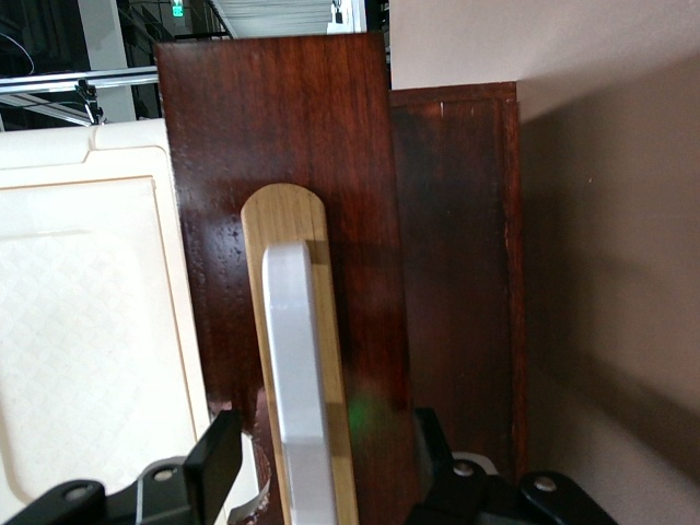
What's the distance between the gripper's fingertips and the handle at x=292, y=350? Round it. 5 cm
